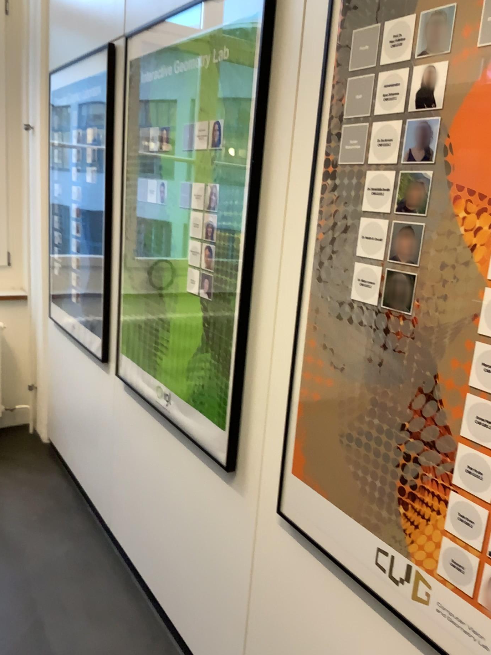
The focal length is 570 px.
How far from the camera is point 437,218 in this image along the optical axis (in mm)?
971

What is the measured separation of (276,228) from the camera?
4.60 ft

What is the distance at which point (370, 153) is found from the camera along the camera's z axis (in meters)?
1.10

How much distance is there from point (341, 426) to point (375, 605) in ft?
1.22

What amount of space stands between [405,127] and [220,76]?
74 cm

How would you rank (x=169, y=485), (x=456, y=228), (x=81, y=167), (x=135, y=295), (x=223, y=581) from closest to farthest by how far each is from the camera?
(x=456, y=228) < (x=223, y=581) < (x=169, y=485) < (x=135, y=295) < (x=81, y=167)

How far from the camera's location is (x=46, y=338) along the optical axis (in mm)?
3526

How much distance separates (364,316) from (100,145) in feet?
5.63

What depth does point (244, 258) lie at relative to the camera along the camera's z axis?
1505 millimetres

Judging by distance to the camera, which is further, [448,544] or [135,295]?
[135,295]

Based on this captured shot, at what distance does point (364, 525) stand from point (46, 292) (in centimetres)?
273

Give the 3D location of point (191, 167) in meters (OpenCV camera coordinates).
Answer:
(-0.17, -0.49, 1.75)

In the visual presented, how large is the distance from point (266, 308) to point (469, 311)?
24.3 inches

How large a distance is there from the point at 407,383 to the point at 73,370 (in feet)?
7.70

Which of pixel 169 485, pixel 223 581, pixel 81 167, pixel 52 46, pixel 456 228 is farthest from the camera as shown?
pixel 52 46

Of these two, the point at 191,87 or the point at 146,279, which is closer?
the point at 191,87

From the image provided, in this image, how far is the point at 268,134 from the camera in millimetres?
1410

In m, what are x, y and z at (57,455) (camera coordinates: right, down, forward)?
(-1.12, 0.77, 3.45)

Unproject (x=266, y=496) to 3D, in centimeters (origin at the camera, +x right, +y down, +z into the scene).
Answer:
(5, 45, 152)

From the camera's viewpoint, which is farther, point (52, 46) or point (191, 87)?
point (52, 46)

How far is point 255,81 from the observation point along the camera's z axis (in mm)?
1413

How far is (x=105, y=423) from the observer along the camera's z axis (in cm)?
265

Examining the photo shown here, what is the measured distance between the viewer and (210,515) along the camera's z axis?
1.82 meters
